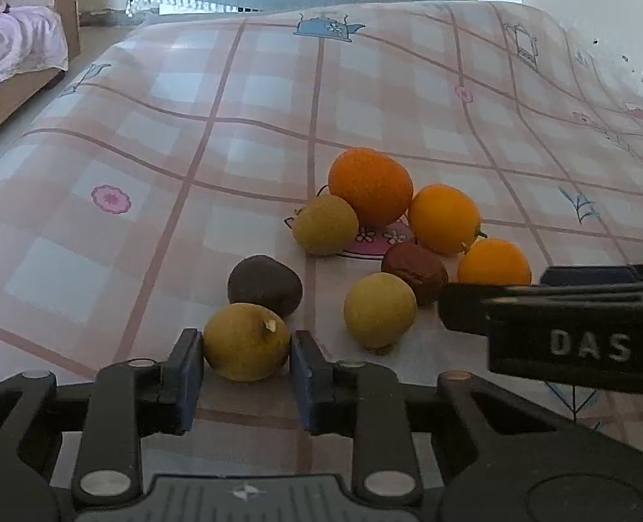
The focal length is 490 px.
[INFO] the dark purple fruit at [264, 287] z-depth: 7.2 inches
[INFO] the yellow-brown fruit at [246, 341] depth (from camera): 5.2 inches
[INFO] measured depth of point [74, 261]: 7.6 inches
